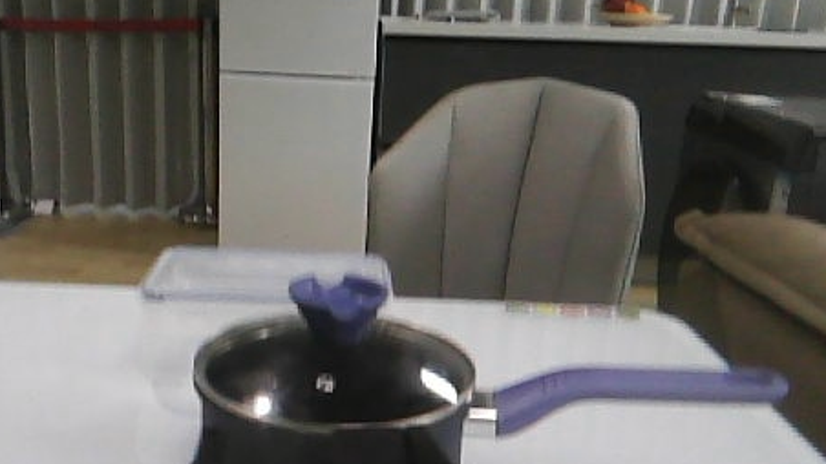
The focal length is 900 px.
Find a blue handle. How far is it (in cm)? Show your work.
Pixel: (519, 404)
Endpoints: (496, 406), (778, 372)
Apparent span = sqrt((778 - 496)^2 + (406 - 372)^2) = 284 px
Real span ≈ 16.6 cm
Depth = focal length * real span / apparent span = 900 * 16.6 / 284 = 52.6 cm
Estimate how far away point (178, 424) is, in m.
0.672
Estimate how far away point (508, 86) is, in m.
1.667
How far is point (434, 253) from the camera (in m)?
1.674
